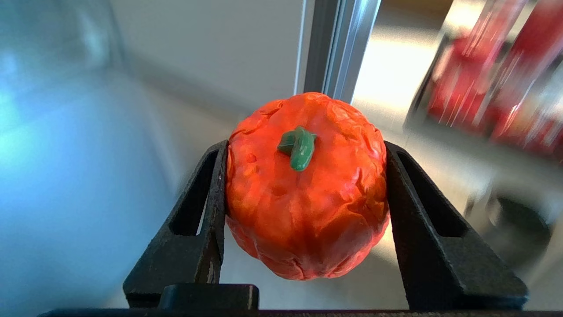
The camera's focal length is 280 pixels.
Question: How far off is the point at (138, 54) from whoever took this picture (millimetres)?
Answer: 455

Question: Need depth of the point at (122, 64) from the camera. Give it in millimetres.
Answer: 495

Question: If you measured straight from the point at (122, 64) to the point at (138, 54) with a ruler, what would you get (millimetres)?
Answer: 64

